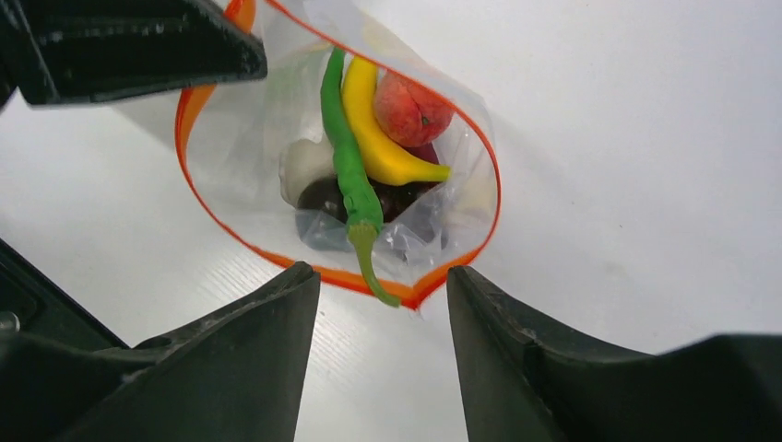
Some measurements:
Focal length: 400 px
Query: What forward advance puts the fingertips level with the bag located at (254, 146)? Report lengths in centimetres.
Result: 23.6 centimetres.
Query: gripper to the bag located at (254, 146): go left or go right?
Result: Left.
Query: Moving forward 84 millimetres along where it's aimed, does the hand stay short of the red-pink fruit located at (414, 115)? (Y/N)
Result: Y.
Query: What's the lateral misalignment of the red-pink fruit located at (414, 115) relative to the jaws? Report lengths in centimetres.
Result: Right by 2.2 centimetres.
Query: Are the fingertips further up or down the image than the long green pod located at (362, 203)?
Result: Down.
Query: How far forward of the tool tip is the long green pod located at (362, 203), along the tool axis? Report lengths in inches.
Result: 3.4 inches.
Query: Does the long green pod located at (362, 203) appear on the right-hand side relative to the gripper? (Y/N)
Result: N.
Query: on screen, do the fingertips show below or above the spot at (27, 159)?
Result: Below.
